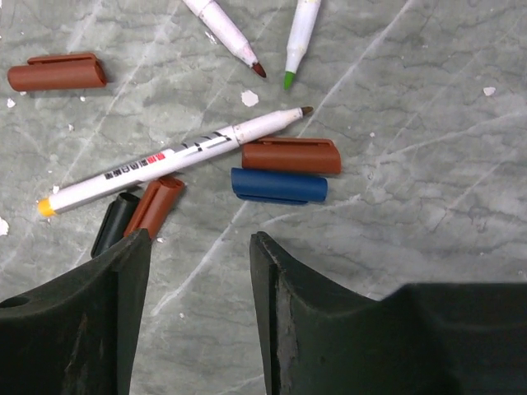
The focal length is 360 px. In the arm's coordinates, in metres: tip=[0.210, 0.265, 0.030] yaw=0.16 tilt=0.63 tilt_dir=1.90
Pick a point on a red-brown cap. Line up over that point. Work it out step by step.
Red-brown cap: at (165, 188)
Going straight down, the gripper lands at: (208, 222)
Offset right in the image ≈ -0.018 m
Offset up in the image ≈ 0.018 m
Image right, in the arm's axes = (cos(yaw), sin(yaw)) = (cos(0.16), sin(0.16)) = (0.987, 0.159)
Image up, in the arm's axes = (-sin(yaw), cos(yaw)) = (-0.159, 0.987)
Move = offset right * image right + offset up * image up = -0.018 * (0.987, 0.159) + 0.018 * (-0.159, 0.987) = (-0.021, 0.015) m
Goal = tip + move = (0.210, 0.265) + (-0.021, 0.015) = (0.189, 0.280) m
Length of the move = sqrt((-0.021)^2 + 0.015^2) = 0.026 m
Already lined up (within 0.02 m)? 0.026 >= 0.02, so no
